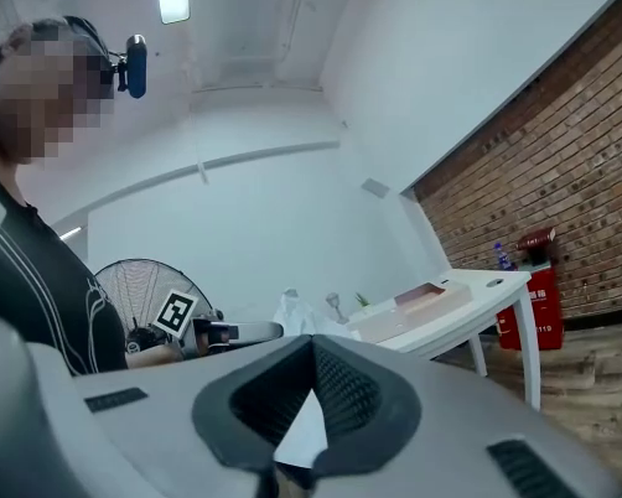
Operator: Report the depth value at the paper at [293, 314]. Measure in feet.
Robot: 1.0
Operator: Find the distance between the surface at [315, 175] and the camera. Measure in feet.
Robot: 4.8
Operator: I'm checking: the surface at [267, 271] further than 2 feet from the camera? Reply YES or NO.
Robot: YES
